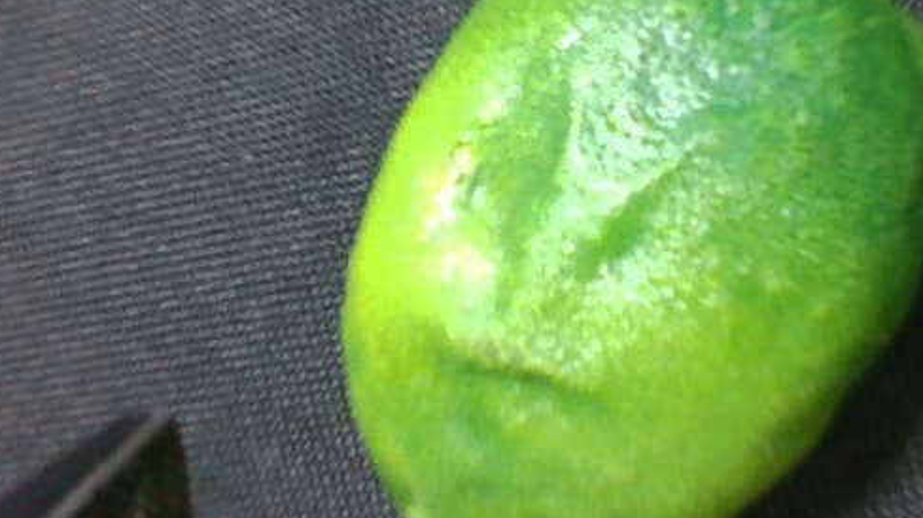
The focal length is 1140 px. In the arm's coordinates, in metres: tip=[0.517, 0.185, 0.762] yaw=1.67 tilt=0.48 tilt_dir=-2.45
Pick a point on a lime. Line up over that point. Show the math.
Lime: pixel (649, 220)
Spot straight below the gripper: (632, 490)
Offset right in the picture ≈ 0.004 m
Offset up in the picture ≈ 0.029 m
Picture right, in the arm's axes = (cos(yaw), sin(yaw)) = (cos(1.67), sin(1.67)) = (-0.099, 0.995)
Picture up, in the arm's axes = (-sin(yaw), cos(yaw)) = (-0.995, -0.099)
Move = offset right × picture right + offset up × picture up = 0.004 × (-0.099, 0.995) + 0.029 × (-0.995, -0.099) = (-0.029, 0.001) m
New position = tip + move = (0.517, 0.185) + (-0.029, 0.001) = (0.488, 0.186) m
Length of the move = √((-0.029)² + 0.001²) = 0.029 m
Lined up before the move (within 0.02 m)? 0.029 ≥ 0.02, so no
